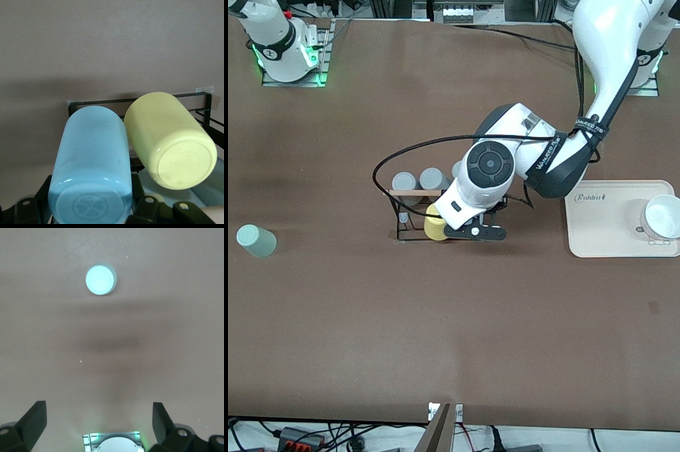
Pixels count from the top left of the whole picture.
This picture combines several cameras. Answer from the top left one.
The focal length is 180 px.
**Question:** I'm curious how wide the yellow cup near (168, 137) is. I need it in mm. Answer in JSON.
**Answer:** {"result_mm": 58}

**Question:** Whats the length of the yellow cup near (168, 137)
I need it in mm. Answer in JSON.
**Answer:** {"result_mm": 100}

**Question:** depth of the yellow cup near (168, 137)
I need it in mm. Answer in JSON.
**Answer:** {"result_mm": 135}

